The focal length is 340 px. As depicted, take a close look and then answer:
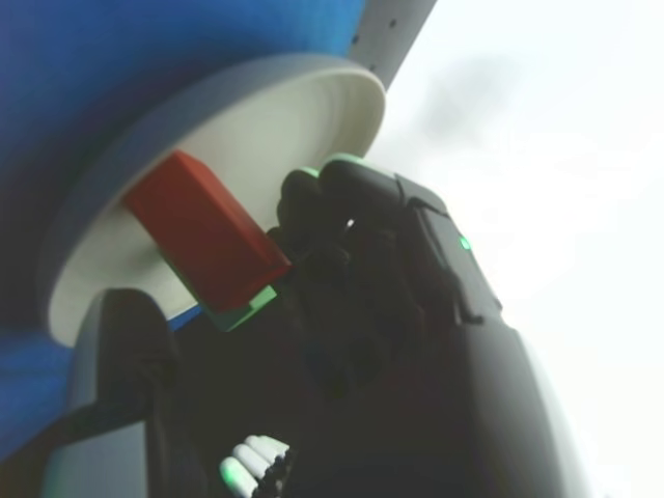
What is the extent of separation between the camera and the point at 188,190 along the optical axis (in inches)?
5.11

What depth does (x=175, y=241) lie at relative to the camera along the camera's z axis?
0.425 ft

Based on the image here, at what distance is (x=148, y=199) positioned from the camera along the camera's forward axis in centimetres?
13.1

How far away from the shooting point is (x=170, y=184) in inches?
5.14

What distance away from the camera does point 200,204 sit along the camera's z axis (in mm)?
129

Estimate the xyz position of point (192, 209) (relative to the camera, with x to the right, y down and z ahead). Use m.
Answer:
(-0.062, -0.021, 0.129)

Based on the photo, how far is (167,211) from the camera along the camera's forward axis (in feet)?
0.427

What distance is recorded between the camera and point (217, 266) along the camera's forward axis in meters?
0.128

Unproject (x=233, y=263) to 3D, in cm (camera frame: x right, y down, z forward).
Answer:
(-4.5, -0.1, 12.8)

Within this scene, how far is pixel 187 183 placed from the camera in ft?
0.427

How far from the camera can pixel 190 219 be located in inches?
5.09
